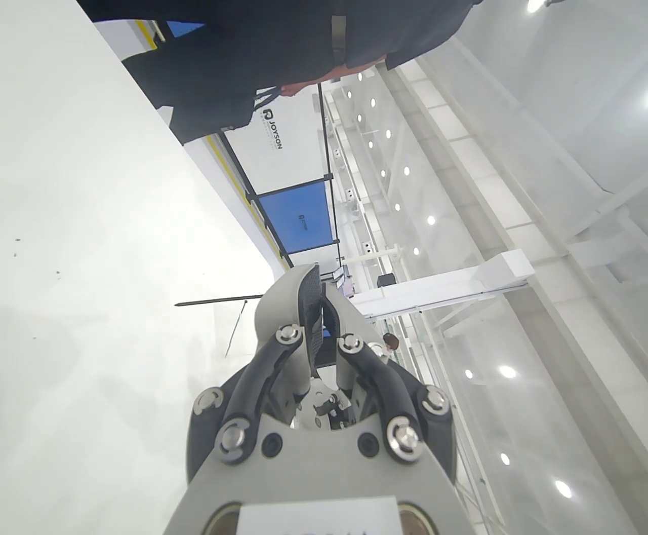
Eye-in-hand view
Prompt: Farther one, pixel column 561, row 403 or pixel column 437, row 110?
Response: Pixel column 437, row 110 is deeper.

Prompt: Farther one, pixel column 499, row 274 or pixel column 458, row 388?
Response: Pixel column 458, row 388 is deeper.

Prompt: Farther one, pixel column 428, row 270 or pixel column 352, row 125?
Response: Pixel column 352, row 125 is deeper.

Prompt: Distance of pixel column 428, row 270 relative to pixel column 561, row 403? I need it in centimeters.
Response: Just about 223 centimeters.

